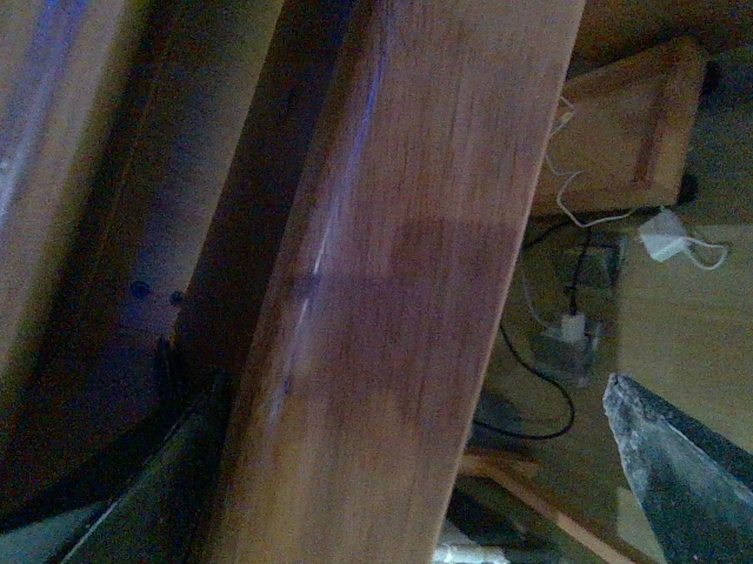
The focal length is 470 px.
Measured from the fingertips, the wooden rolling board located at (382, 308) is 2.5cm away.
